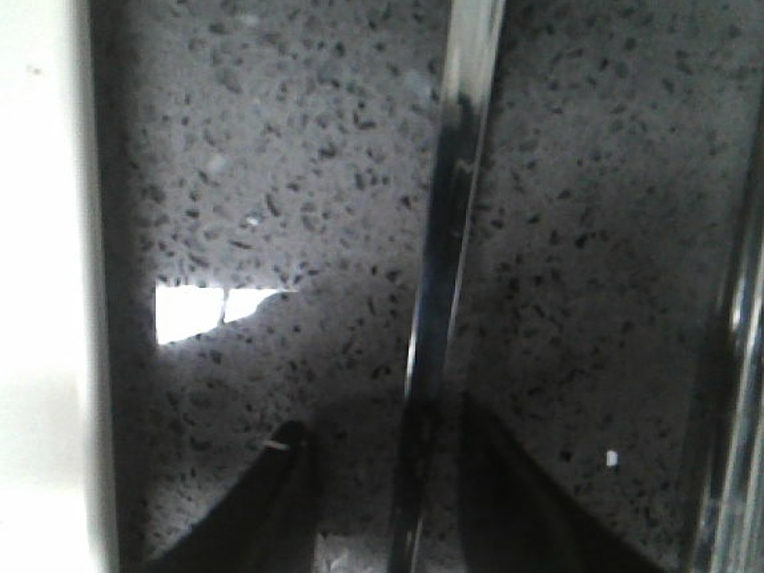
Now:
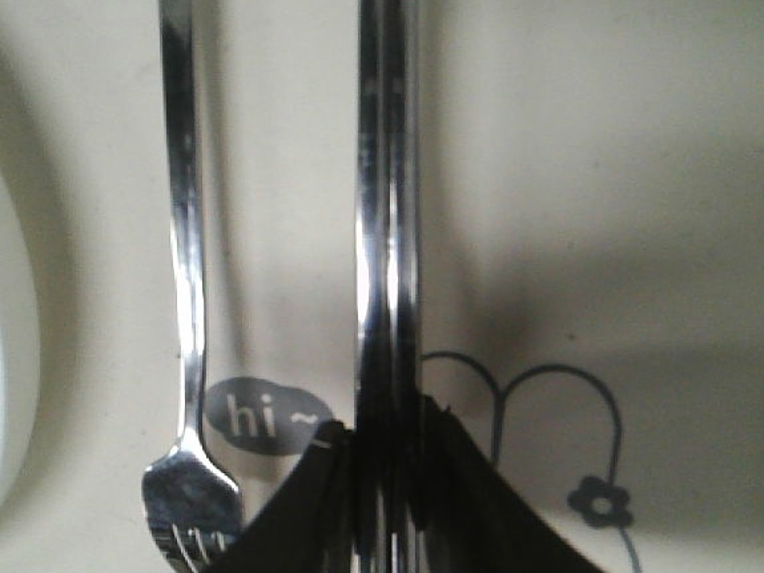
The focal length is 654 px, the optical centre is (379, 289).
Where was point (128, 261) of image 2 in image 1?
out of view
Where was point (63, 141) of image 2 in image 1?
out of view
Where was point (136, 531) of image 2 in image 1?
out of view
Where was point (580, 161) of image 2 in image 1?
out of view
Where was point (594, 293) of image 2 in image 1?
out of view
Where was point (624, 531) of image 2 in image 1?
out of view
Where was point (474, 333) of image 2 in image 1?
out of view
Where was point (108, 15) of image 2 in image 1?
out of view
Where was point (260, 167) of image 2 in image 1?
out of view
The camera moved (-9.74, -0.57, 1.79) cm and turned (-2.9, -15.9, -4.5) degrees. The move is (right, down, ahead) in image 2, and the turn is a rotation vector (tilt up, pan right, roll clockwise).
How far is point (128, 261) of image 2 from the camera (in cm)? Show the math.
In image 1: out of view, so can't triangulate
Depth ≈ 14.7 cm
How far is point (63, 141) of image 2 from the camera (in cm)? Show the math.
In image 1: out of view, so can't triangulate
Depth ≈ 14.4 cm
